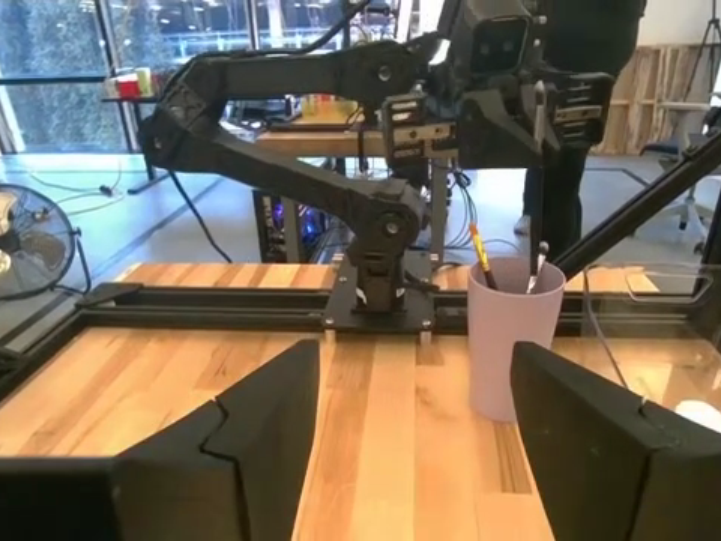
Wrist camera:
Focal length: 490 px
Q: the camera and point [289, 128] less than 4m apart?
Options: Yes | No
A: Yes
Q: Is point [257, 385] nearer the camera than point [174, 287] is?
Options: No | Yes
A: Yes
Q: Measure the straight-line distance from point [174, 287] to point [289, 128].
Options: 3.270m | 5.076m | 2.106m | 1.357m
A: 1.357m
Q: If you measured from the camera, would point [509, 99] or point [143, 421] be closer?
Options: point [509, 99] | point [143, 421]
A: point [509, 99]
